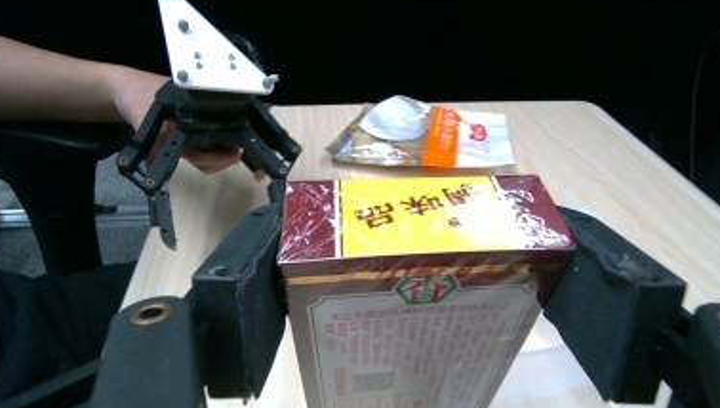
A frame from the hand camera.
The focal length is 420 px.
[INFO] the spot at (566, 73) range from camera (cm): 107.3
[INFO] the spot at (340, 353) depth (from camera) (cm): 9.5
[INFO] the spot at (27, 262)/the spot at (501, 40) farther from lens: spot at (27, 262)
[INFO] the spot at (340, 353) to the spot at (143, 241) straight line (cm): 123.9
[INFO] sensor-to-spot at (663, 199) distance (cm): 45.1
